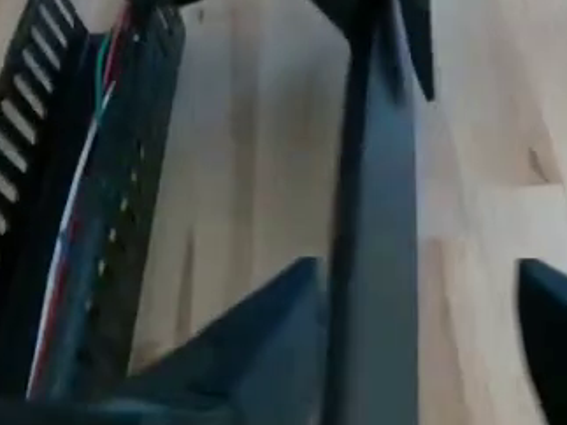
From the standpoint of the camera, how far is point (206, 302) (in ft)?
0.739

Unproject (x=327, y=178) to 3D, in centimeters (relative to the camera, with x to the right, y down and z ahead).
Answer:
(2.0, -1.5, 24.7)

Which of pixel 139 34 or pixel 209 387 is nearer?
pixel 209 387

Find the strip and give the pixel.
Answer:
[378,134]

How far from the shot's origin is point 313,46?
0.947 ft

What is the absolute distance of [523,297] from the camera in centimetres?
9.4

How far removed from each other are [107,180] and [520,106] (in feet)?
0.602

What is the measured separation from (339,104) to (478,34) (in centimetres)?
8.7

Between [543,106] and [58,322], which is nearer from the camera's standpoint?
[58,322]

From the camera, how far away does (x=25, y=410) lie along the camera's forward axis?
3.8cm

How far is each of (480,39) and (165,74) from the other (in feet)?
0.516

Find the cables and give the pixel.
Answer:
[78, 183]

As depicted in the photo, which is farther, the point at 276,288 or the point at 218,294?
the point at 218,294

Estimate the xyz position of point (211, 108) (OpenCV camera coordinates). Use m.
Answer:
(-0.033, -0.049, 0.274)

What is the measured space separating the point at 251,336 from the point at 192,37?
25.2 cm

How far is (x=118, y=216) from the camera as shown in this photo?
8.71 inches

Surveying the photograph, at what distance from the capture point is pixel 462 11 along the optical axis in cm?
29.2

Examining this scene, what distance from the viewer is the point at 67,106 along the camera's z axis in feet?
0.832

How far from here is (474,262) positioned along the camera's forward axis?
0.722 feet
